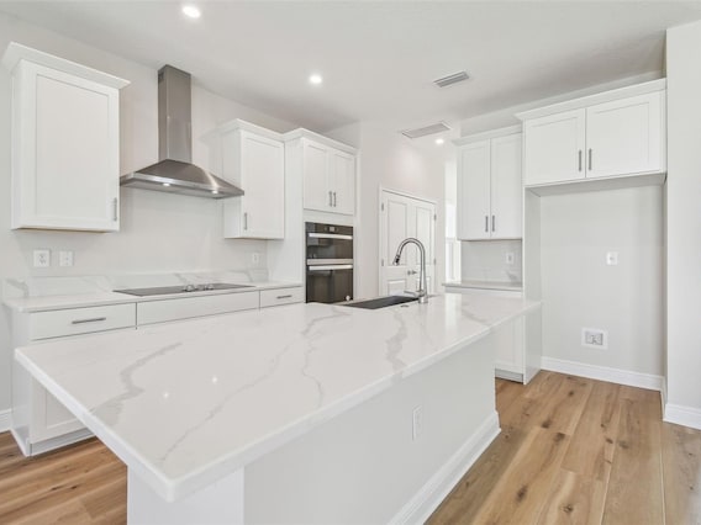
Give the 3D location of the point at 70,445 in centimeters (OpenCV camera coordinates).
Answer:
(-164, 108, 231)

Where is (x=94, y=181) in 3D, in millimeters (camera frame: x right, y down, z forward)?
(-1697, -537, 2597)

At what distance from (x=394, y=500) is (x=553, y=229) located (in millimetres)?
3005

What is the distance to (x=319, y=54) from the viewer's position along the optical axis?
2.93m

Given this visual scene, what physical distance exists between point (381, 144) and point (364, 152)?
394 mm

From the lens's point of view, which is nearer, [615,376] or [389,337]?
[389,337]

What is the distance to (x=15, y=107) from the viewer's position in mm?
2456

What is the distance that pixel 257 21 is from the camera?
2.53 meters

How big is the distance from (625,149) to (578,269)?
1123 millimetres

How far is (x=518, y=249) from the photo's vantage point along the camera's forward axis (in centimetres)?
375

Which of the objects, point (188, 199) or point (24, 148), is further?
point (188, 199)

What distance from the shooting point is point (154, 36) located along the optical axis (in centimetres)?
271

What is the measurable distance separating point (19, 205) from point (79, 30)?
1.28 metres

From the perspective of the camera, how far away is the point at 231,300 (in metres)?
3.03

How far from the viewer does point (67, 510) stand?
1.73 m

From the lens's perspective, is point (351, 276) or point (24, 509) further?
point (351, 276)

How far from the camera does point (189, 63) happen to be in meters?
3.07

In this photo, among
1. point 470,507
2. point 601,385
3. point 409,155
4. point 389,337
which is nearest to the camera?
point 389,337

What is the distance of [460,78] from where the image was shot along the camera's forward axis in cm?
322

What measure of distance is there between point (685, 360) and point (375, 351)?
2.57 metres

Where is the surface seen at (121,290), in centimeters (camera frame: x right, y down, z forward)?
(-172, 21, 293)

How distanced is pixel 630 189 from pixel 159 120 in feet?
13.0

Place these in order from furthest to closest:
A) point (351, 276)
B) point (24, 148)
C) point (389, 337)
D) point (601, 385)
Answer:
point (351, 276)
point (601, 385)
point (24, 148)
point (389, 337)
